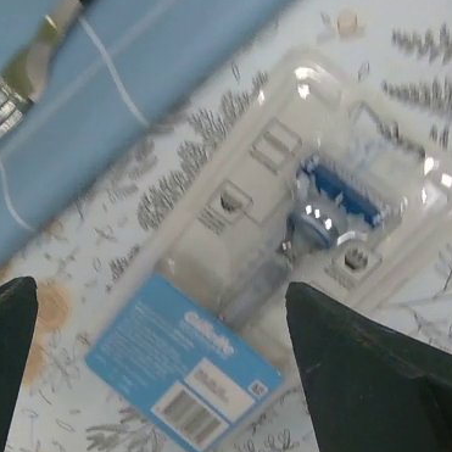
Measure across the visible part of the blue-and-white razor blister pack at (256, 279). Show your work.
Real size: about 18.6 cm
Edge pixels: (142, 413), (397, 115)
Size in the image = sqrt((397 - 142)^2 + (413 - 115)^2) = 392 px
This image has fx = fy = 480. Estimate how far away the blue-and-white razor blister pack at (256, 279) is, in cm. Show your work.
Distance from the camera = focal length * real size / size in the image = 480 * 18.6 / 392 = 22.8 cm
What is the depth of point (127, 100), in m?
0.22
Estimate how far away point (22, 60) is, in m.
0.23
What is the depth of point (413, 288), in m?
0.21
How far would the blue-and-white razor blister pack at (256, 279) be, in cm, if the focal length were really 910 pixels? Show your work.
Distance from the camera = focal length * real size / size in the image = 910 * 18.6 / 392 = 43.2 cm
